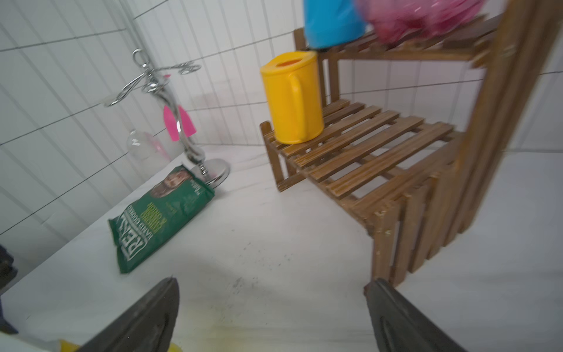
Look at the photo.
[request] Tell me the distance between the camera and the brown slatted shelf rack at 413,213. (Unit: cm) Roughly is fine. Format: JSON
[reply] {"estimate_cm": 20}
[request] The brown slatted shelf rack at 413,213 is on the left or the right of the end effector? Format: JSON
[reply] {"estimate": "right"}
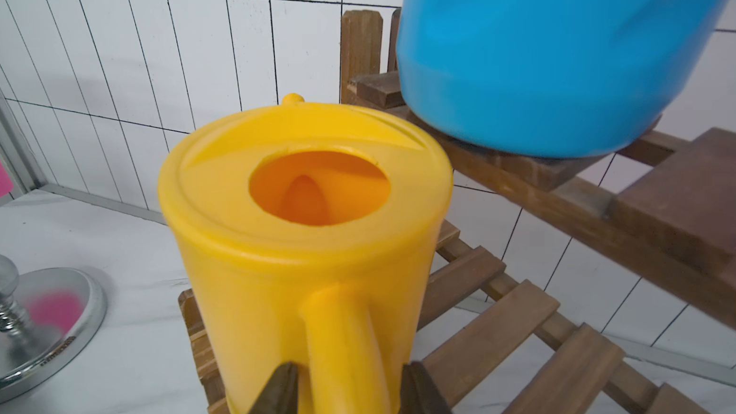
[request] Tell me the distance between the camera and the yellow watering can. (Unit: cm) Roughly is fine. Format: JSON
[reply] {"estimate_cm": 7}
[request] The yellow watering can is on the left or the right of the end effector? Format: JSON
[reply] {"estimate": "left"}
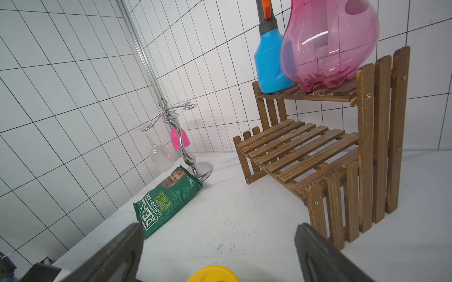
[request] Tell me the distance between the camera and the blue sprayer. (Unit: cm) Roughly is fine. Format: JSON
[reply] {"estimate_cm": 38}
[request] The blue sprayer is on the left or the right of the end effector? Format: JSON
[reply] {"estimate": "right"}
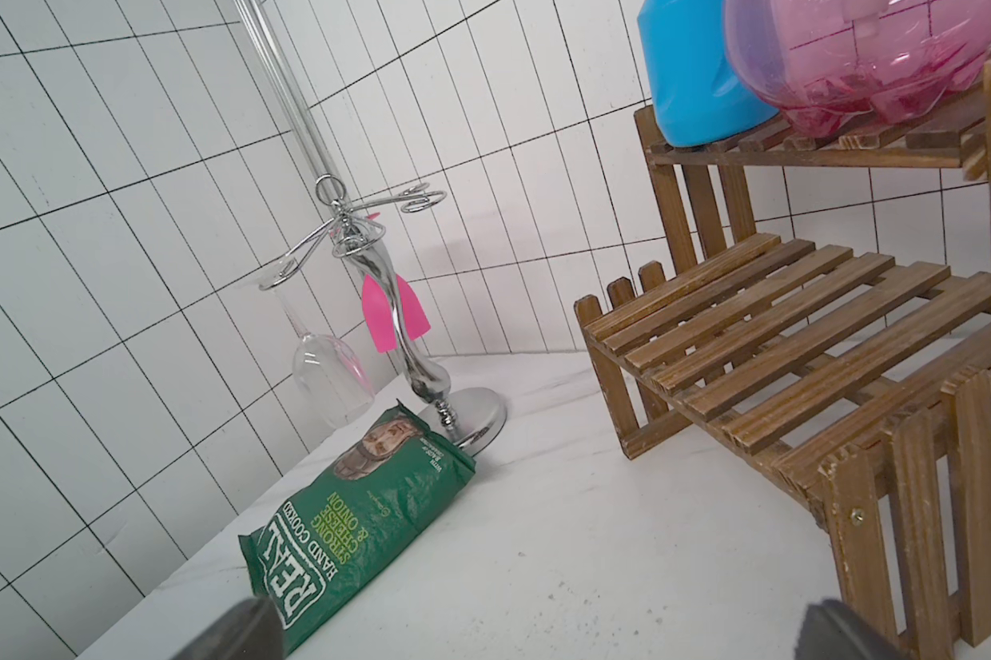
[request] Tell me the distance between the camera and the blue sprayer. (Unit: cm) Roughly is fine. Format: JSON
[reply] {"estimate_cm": 38}
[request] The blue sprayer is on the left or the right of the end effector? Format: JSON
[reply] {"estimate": "right"}
